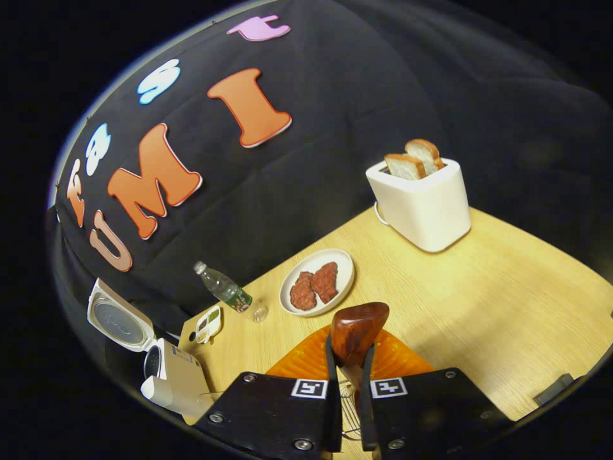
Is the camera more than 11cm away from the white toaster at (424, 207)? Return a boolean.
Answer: true
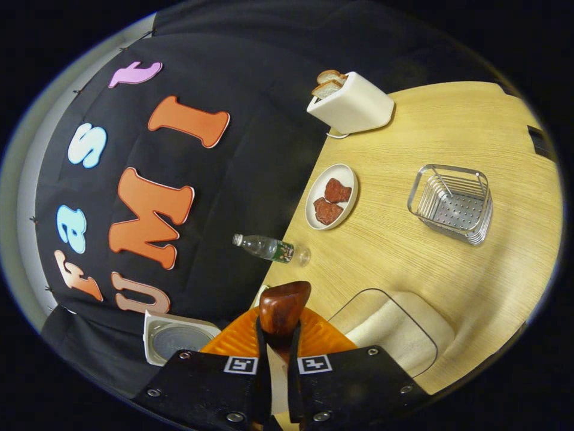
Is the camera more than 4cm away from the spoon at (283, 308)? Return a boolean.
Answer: true
